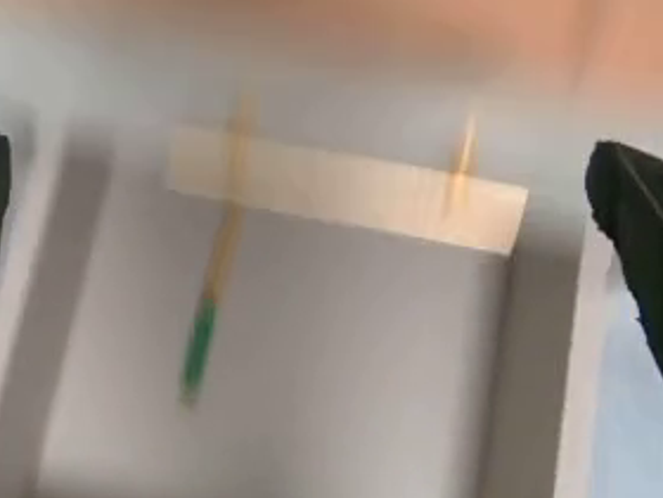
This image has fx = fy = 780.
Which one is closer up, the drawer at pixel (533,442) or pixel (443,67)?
pixel (443,67)
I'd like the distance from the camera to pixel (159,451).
58.4 cm
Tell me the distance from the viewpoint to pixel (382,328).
60.8 cm
